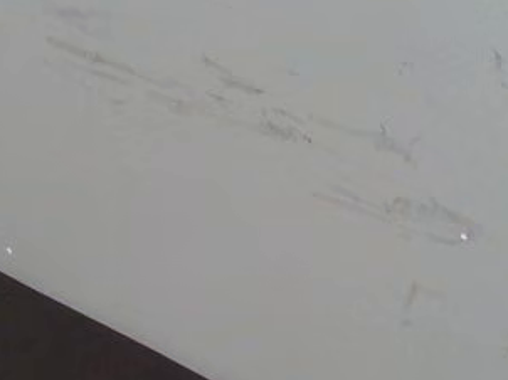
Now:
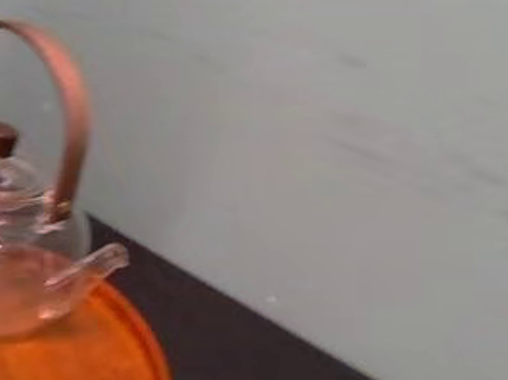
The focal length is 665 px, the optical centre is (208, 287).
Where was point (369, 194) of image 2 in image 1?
[106, 110]
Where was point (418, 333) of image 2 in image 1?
[177, 281]
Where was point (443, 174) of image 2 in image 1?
[189, 81]
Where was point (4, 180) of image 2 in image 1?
out of view
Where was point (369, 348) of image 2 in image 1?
[125, 302]
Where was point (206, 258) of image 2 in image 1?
out of view
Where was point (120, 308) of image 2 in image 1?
out of view
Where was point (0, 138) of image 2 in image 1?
out of view
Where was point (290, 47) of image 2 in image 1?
out of view
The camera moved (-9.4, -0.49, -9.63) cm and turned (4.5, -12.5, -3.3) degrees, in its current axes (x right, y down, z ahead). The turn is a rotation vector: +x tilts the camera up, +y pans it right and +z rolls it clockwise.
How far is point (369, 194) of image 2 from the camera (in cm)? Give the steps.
Match in image 1: (106, 110)
Lens distortion: small
With the camera's turn undone = (106, 110) rotated by (-4.5, 12.5, 3.3) degrees = (261, 165)
Parallax in x = 261 - 369 = -108 px
Pixels from centre = 261 - 208 = 53 px
Depth = (focal length * move right - pixels from centre * move ahead) / parallax = (665 * (-9.4) - 53 * (-9.63)) / (-108) = (-6251 - (-510.39)) / (-108) = -5740.61 / (-108) = 53.2 cm
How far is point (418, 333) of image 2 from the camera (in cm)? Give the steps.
Match in image 1: (177, 281)
Lens distortion: small
With the camera's turn undone = (177, 281) rotated by (-4.5, 12.5, 3.3) degrees = (322, 336)
Parallax in x = 322 - 418 = -96 px
Pixels from centre = 322 - 208 = 114 px
Depth = (focal length * move right - pixels from centre * move ahead) / parallax = (665 * (-9.4) - 114 * (-9.63)) / (-96) = (-6251 - (-1097.82)) / (-96) = -5153.18 / (-96) = 53.7 cm
